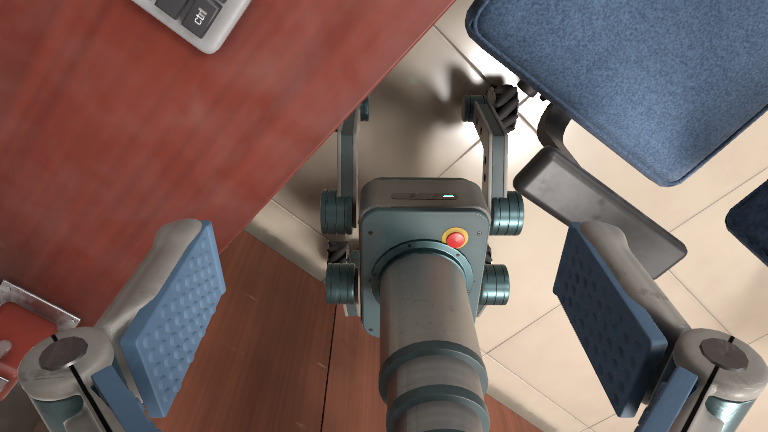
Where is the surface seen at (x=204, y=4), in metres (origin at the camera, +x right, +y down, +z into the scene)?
(-0.121, -0.142, 0.320)

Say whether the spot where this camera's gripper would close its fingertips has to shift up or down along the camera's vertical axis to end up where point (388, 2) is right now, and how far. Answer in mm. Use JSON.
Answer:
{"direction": "up", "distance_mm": 162}

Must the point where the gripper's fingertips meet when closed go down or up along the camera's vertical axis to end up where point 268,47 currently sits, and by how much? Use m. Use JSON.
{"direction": "up", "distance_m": 0.136}

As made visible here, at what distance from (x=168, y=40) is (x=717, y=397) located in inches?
15.00

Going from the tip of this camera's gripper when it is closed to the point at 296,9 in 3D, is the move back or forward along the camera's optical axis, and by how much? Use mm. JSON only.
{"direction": "forward", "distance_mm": 205}

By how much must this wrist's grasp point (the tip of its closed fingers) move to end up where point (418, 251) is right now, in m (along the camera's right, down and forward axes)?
(0.060, 0.053, 0.723)

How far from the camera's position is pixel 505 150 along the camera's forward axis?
36.08 inches

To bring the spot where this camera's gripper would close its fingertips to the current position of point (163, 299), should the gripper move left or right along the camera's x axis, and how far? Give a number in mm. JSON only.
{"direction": "left", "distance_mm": 49}

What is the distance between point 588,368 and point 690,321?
0.354 m

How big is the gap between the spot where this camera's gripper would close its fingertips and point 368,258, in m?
0.756

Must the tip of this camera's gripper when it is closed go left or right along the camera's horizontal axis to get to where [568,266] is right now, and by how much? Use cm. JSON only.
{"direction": "right", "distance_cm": 4.9}

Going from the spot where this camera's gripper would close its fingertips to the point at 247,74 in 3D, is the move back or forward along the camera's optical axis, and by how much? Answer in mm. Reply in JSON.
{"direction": "forward", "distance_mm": 230}

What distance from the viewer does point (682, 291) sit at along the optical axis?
1.458 meters

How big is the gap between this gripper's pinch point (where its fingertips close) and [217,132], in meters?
0.300

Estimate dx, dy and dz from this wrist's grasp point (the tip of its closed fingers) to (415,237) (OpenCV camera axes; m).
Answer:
(0.055, 0.028, 0.727)

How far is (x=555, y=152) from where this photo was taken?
1.584ft

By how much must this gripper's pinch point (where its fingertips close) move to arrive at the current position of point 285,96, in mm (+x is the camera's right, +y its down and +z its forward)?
(-79, -105, 239)

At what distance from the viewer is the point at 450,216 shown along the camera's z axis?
2.755 feet

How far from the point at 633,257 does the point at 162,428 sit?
0.838 metres

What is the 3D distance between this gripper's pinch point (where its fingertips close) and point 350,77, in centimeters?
26.0
